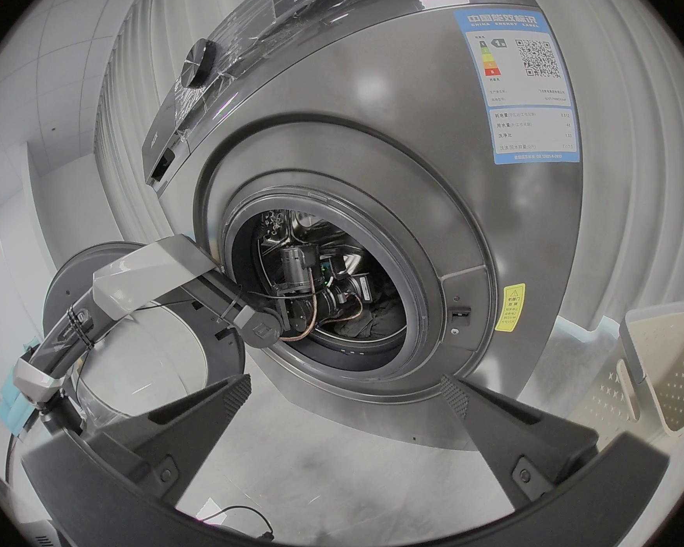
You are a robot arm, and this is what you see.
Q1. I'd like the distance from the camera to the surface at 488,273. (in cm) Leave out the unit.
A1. 15

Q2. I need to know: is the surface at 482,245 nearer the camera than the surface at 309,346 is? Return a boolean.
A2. True

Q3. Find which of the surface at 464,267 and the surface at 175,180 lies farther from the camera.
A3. surface at 175,180

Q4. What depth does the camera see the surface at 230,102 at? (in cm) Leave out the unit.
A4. 15

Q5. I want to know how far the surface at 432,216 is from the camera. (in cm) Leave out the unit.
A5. 15

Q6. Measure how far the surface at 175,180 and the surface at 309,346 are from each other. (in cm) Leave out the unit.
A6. 38

